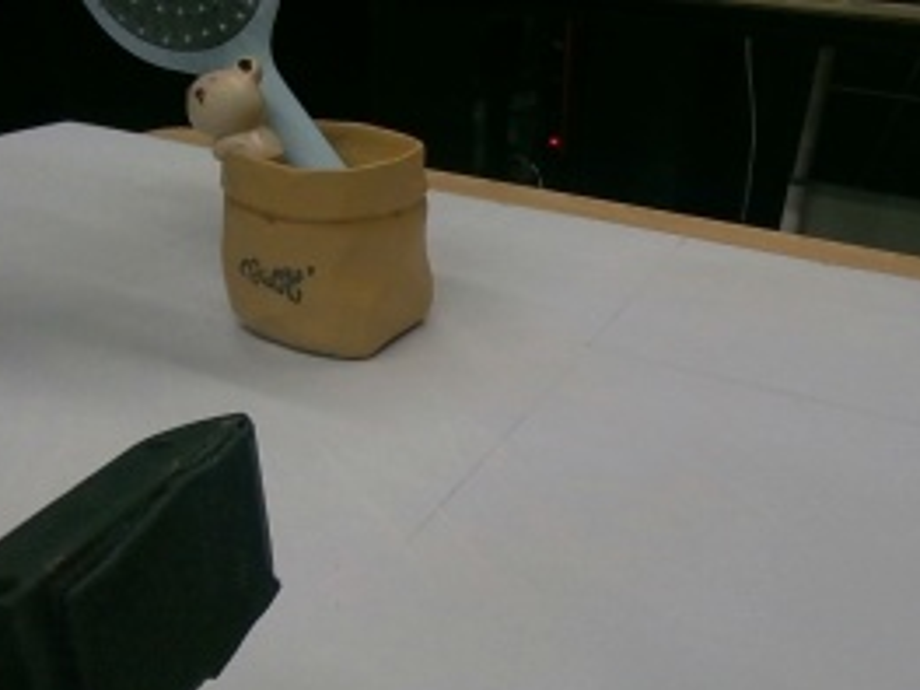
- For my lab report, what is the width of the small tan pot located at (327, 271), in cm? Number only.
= 7.9
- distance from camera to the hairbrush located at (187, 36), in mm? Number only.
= 277
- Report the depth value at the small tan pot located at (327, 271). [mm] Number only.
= 284
